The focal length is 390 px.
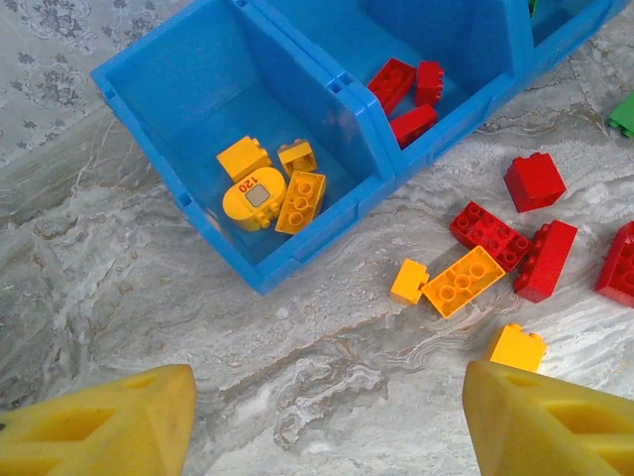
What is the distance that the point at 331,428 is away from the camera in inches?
12.57

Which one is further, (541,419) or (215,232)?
(215,232)

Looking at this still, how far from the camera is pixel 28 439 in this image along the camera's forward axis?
0.06 metres

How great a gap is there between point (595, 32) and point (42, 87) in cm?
60.1

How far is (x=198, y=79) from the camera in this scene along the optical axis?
0.40m

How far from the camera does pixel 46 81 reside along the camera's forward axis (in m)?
0.44

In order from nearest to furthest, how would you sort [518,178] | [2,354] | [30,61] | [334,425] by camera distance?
[334,425] < [518,178] < [2,354] < [30,61]

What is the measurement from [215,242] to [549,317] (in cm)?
27.8

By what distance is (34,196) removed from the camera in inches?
17.71

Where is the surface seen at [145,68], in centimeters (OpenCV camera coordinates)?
(-16.5, -15.8, 35.9)

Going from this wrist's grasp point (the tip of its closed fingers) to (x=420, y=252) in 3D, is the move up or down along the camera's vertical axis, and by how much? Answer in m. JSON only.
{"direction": "up", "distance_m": 0.022}

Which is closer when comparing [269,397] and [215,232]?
[215,232]

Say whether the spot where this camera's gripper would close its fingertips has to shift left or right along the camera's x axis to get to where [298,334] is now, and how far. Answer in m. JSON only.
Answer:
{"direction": "left", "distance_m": 0.022}

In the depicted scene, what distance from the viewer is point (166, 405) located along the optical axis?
0.258ft

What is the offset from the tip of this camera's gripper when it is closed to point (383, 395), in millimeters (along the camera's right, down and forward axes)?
(50, 95, 229)

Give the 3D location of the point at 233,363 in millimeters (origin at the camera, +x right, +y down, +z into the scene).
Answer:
(-80, 112, 350)

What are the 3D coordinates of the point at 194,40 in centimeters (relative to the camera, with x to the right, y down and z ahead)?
(-12.1, -18.9, 36.8)

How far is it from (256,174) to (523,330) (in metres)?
0.28

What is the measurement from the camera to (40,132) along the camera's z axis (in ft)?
1.58

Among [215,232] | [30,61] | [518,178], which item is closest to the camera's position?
[215,232]

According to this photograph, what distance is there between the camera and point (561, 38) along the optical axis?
1.152ft

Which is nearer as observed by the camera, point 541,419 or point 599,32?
point 541,419

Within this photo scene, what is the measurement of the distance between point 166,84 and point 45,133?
0.711 ft

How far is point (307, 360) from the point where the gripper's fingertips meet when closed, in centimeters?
25.9

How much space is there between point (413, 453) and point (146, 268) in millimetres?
302

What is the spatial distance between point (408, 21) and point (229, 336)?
37.3 centimetres

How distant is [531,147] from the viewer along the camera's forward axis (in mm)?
378
